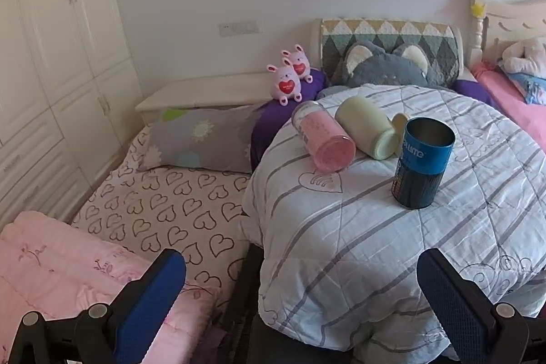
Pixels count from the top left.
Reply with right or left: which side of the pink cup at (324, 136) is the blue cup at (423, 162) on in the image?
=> right
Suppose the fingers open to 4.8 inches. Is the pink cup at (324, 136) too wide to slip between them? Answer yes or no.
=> no
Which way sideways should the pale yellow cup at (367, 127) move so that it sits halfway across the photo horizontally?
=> left
